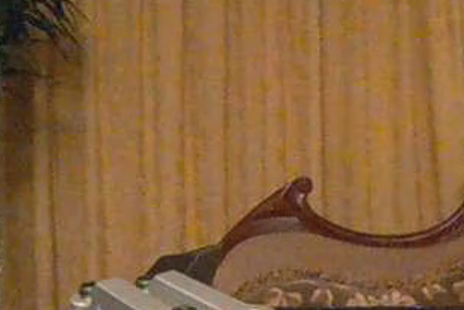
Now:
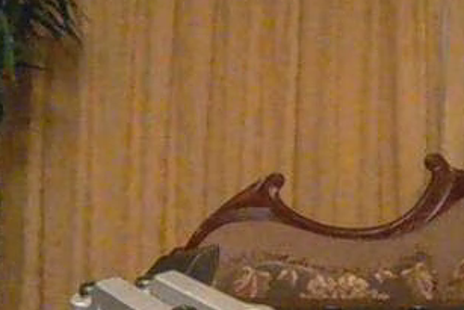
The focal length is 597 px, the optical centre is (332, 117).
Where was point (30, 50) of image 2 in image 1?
[27, 55]
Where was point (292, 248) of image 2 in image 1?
[325, 263]
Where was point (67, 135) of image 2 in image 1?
[74, 146]
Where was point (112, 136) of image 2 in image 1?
[123, 145]
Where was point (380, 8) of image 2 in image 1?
out of view
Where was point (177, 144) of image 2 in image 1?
[193, 149]
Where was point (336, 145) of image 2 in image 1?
[367, 142]
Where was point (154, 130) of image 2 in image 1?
[168, 136]
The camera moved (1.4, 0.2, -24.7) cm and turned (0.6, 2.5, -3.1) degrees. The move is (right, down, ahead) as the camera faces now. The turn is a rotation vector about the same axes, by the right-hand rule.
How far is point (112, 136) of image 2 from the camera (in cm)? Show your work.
Match in image 1: (123, 145)
Lens distortion: small
Without the rotation = (123, 145) rotated by (-0.6, -2.5, 3.1) degrees = (92, 140)
Shift in x = 92 - 112 = -20 px
Pixels from centre = 92 - 332 = -240 px
Depth = (focal length × move right - pixels from centre × move ahead) / shift = (597 × 1.4 - (-240) × (-24.7)) / (-20) = (835.8 - 5928) / (-20) = -5092.2 / (-20) = 254.6 cm
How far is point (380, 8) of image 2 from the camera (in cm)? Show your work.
Match in image 1: out of view, so can't triangulate
Estimated depth ≈ 261.0 cm
